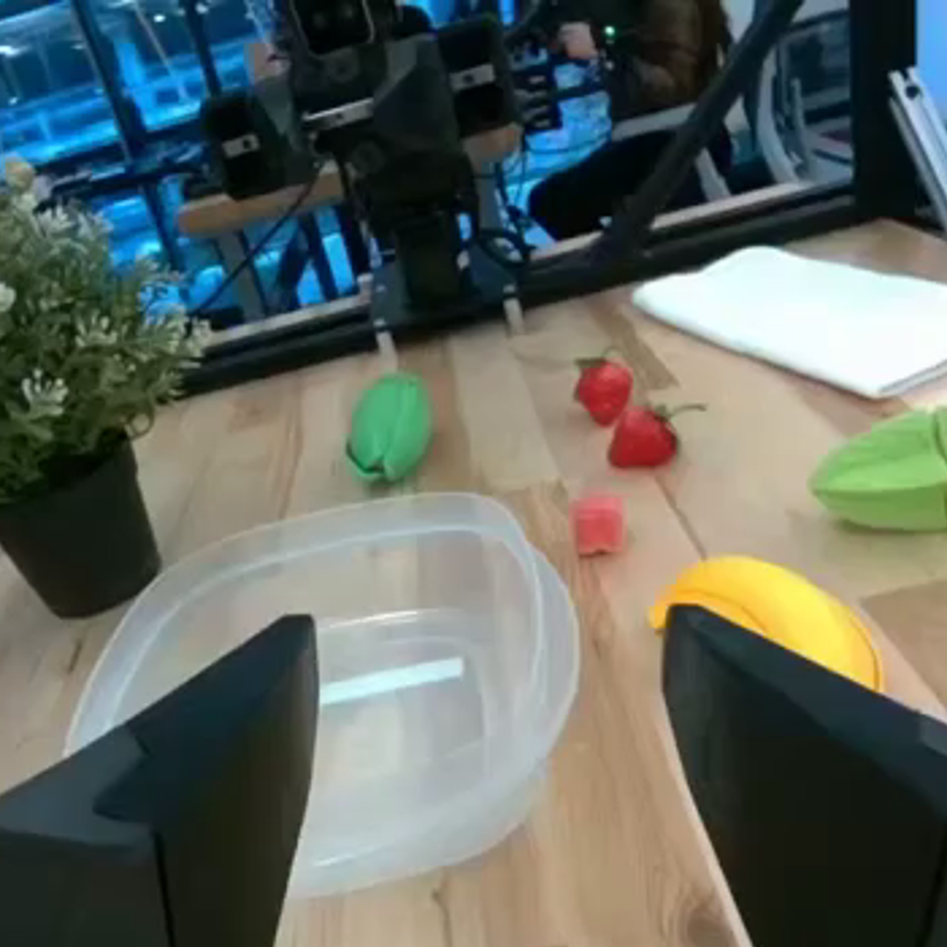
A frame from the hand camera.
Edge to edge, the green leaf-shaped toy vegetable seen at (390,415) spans 1.9 inches.
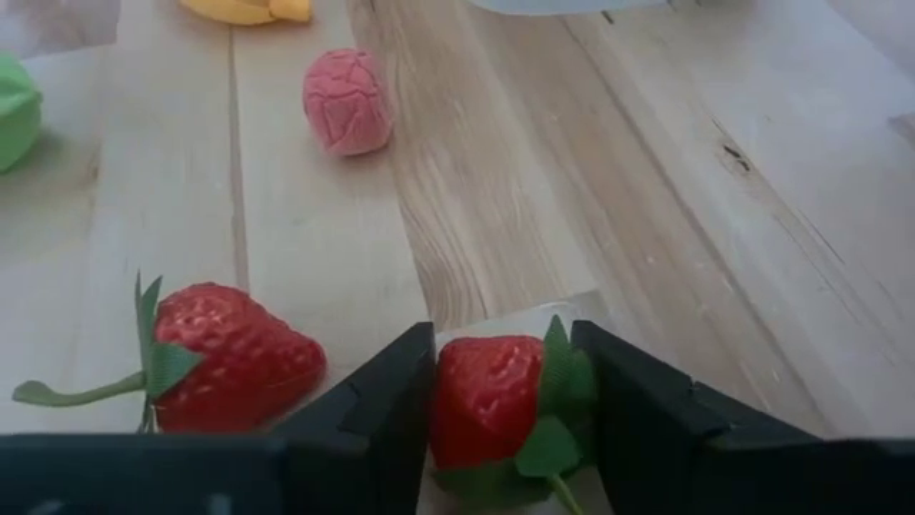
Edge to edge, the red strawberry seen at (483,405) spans 0.8 inches.
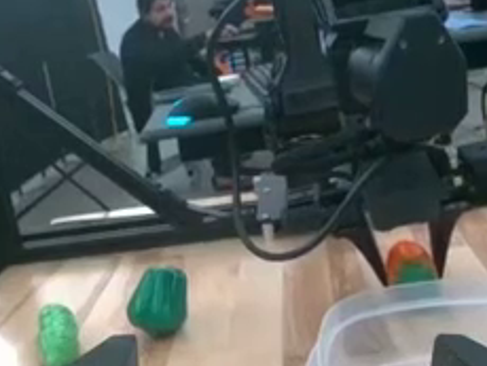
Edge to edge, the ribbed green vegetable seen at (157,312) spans 1.7 inches.
